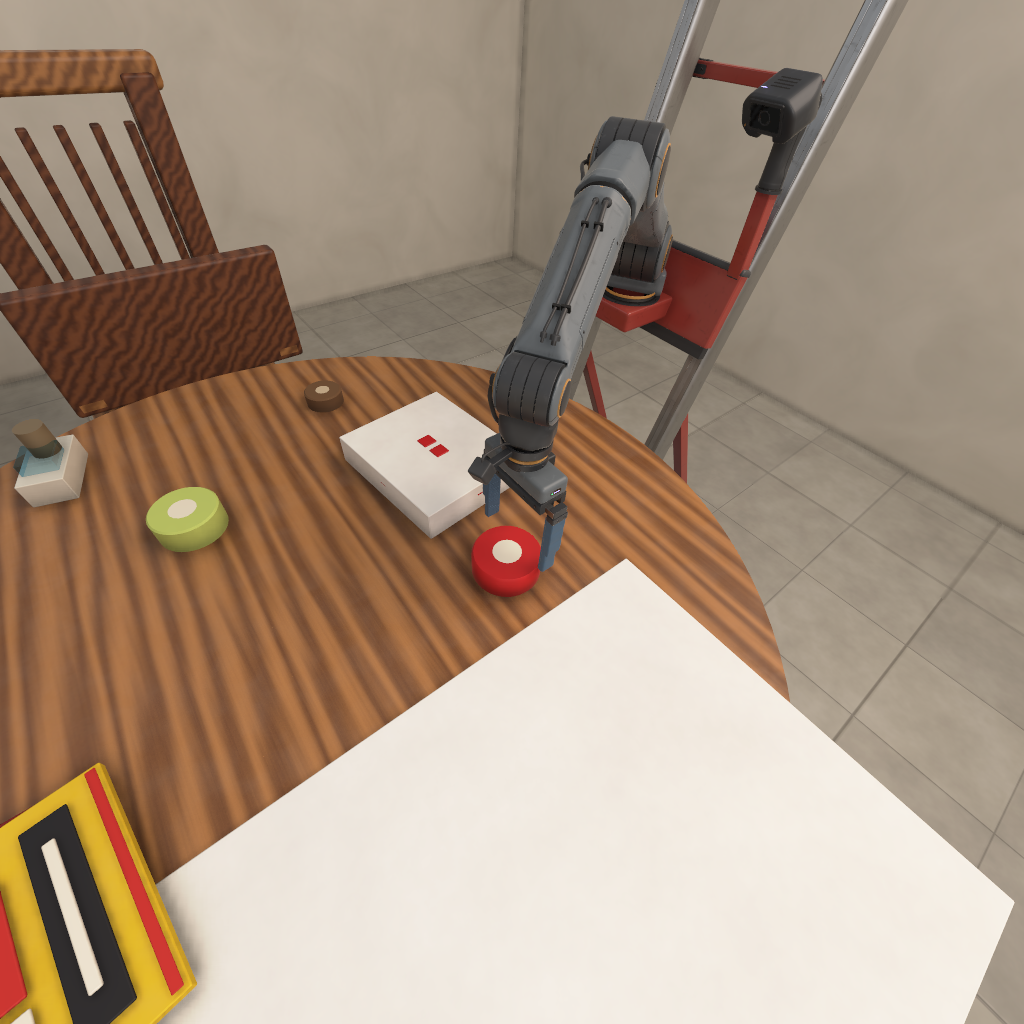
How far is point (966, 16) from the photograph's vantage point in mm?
1557

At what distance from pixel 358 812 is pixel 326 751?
0.088m

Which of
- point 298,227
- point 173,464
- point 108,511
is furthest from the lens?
point 298,227

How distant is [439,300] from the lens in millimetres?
3168

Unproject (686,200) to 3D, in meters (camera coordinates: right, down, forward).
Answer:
(0.892, -1.593, 2.506)

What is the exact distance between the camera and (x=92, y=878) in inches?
19.89

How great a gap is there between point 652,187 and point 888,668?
1654mm

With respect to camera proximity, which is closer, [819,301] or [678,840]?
[678,840]

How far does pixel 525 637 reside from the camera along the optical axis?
0.745 meters

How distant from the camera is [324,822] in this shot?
57.2 cm

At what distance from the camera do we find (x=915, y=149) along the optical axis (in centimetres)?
177.6

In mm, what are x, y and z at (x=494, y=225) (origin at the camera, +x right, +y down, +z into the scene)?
(-124, -2031, 3473)

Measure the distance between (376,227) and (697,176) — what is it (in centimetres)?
182.7

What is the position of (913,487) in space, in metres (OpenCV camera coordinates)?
(1.785, -0.109, 2.178)

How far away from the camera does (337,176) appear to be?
8.807 feet

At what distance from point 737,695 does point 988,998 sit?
1.127m

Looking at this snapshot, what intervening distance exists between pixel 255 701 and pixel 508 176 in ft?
12.053

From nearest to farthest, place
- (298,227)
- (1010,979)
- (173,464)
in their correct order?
(173,464) < (1010,979) < (298,227)

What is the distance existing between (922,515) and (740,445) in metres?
0.769

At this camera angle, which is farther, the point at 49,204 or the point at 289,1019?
the point at 49,204

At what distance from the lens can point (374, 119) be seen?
2.631 m

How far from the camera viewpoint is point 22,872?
0.509 m

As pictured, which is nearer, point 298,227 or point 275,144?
point 275,144
